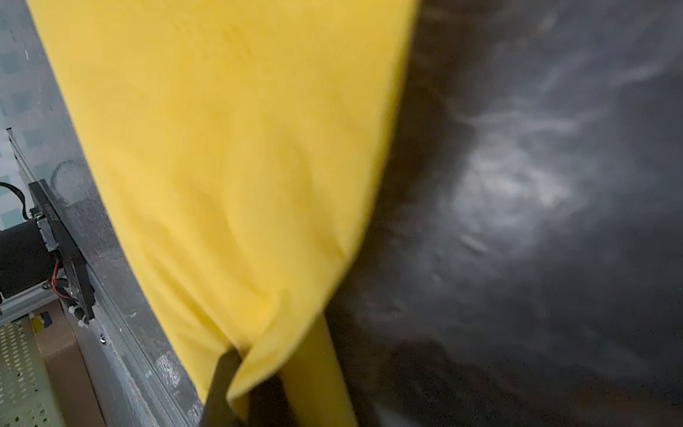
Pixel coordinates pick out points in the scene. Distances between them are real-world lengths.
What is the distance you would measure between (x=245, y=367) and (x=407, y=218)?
0.05 m

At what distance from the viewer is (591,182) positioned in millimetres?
43

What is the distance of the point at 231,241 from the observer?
7.5cm

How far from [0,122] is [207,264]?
0.68 m

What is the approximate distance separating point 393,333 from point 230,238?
0.104 feet

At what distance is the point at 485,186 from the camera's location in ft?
0.16

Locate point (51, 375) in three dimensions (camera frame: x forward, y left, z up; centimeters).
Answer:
(60.3, 47.9, -25.5)

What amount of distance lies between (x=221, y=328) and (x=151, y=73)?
5.6cm

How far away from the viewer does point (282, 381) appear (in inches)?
3.21

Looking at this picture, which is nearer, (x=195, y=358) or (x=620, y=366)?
(x=620, y=366)

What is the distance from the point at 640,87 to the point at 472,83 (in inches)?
0.51

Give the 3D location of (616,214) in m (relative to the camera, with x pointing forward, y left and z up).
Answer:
(0.043, -0.024, 0.000)

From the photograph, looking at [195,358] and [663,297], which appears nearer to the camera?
[663,297]

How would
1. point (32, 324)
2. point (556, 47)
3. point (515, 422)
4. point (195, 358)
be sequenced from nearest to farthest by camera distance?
point (556, 47), point (515, 422), point (195, 358), point (32, 324)

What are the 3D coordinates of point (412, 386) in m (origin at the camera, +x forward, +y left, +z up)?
(0.071, -0.010, -0.025)

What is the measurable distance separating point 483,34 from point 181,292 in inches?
3.25

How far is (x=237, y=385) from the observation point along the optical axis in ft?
0.26

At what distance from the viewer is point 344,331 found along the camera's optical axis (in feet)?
0.26

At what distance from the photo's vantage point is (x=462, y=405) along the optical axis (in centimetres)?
6.6

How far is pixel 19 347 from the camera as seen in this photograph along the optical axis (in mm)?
622

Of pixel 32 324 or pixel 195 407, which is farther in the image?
pixel 32 324

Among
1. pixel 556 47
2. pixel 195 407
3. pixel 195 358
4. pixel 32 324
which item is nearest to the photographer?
pixel 556 47

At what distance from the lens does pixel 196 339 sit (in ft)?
0.32
